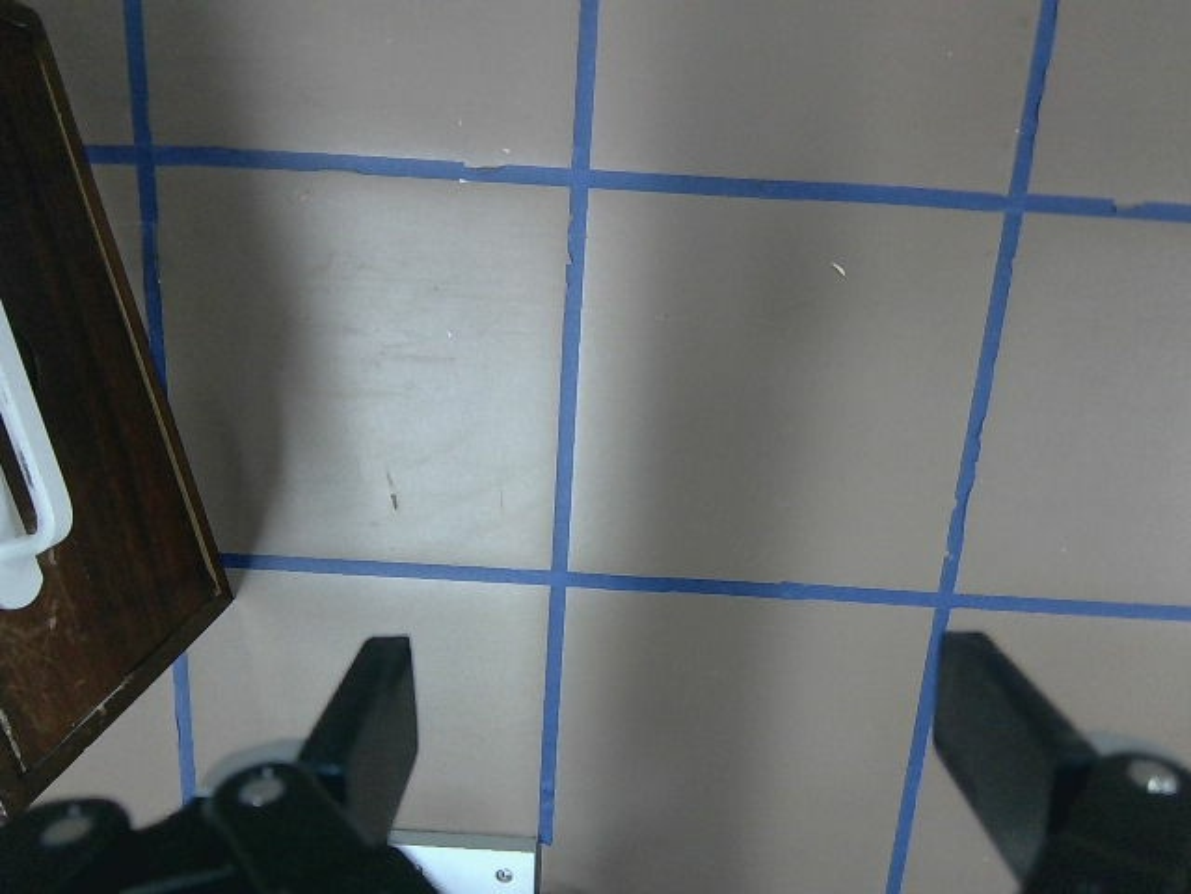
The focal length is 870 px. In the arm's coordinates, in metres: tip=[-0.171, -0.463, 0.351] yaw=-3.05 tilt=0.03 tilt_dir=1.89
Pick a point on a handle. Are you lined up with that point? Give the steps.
Handle: at (23, 548)
Going straight down, the gripper lands at: (639, 367)
Offset right in the image ~ -0.251 m
Offset up in the image ~ -0.042 m
Image right, in the arm's axes = (cos(yaw), sin(yaw)) = (cos(-3.05), sin(-3.05)) = (-0.996, -0.091)
Image up, in the arm's axes = (-sin(yaw), cos(yaw)) = (0.091, -0.996)
Move = offset right * image right + offset up * image up = -0.251 * (-0.996, -0.091) + (-0.042) * (0.091, -0.996) = (0.246, 0.065) m
New position = tip + move = (-0.171, -0.463) + (0.246, 0.065) = (0.075, -0.398) m
Length of the move = sqrt(0.246**2 + 0.065**2) = 0.254 m
Lined up (within 0.02 m)? 0.254 >= 0.02, so no
